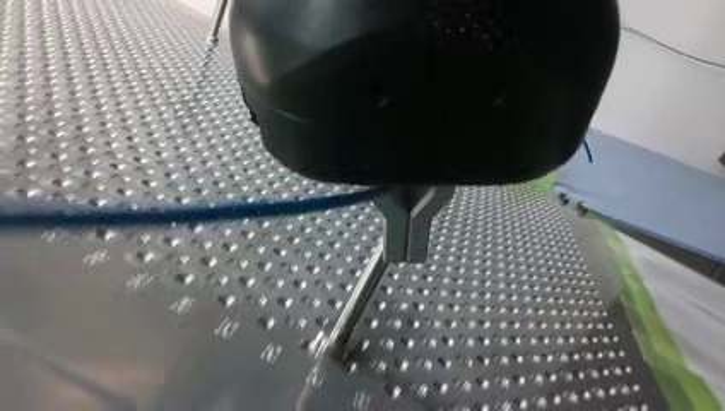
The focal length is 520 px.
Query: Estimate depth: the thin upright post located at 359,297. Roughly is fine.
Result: 21 cm
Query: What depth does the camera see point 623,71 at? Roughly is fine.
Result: 128 cm
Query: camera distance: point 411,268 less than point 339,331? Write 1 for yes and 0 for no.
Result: 0
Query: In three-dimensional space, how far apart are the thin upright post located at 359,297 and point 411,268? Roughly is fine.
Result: 12 cm
